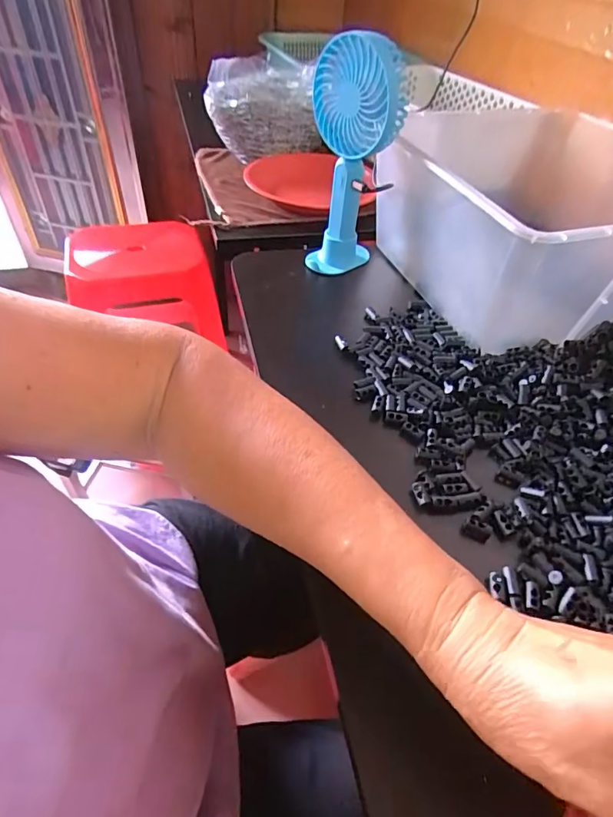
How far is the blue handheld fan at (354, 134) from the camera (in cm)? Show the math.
Edge pixels: (360, 29), (349, 271)
Real span ≈ 26.3 cm
Span in the image = √((360 − 349)² + (271 − 29)²) = 242 px
Focal length ≈ 470 px
Distance = focal length × real span ÷ span in the image = 470 × 26.3 ÷ 242 = 51.1 cm
